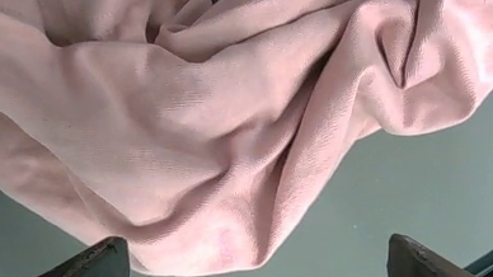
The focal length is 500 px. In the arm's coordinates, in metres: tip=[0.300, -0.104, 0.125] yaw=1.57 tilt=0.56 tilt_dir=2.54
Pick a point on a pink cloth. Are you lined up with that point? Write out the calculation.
Pink cloth: at (154, 114)
Where the gripper would land: (215, 187)
Gap right in the picture ≈ -0.019 m
Gap up in the picture ≈ 0.027 m
Picture right, in the arm's axes = (cos(yaw), sin(yaw)) = (cos(1.57), sin(1.57)) = (0.001, 1.000)
Picture up, in the arm's axes = (-sin(yaw), cos(yaw)) = (-1.000, 0.001)
Move = gap right × picture right + gap up × picture up = -0.019 × (0.001, 1.000) + 0.027 × (-1.000, 0.001) = (-0.027, -0.019) m
New position = tip + move = (0.300, -0.104) + (-0.027, -0.019) = (0.273, -0.123) m
Distance to move = √((-0.027)² + (-0.019)²) = 0.033 m
Lined up (within 0.02 m)? 0.033 ≥ 0.02, so no
